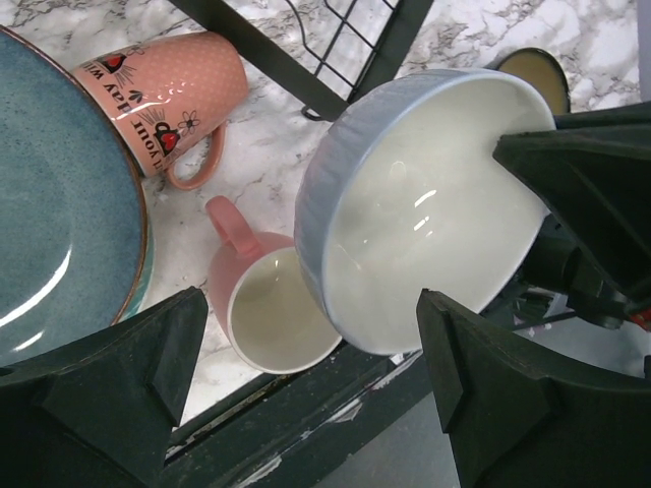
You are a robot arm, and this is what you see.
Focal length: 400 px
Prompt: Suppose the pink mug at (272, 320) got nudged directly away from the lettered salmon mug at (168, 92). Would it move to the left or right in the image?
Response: right

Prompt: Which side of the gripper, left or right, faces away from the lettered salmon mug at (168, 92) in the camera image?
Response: right

